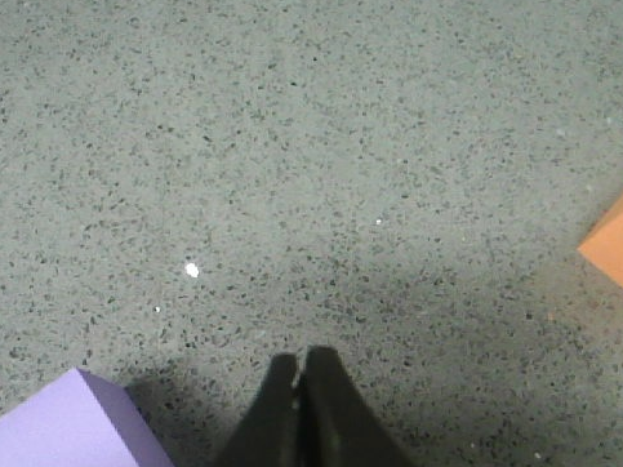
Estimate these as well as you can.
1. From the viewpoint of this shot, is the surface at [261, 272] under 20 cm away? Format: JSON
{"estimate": false}
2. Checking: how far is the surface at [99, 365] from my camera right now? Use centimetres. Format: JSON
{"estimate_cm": 25.6}
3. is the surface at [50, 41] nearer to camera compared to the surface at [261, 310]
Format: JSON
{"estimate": false}
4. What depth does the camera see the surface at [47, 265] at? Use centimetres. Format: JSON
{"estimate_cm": 26.9}
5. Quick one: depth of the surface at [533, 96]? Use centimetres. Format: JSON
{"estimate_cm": 30.6}
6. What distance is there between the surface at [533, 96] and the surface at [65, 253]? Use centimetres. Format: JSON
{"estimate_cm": 22.7}
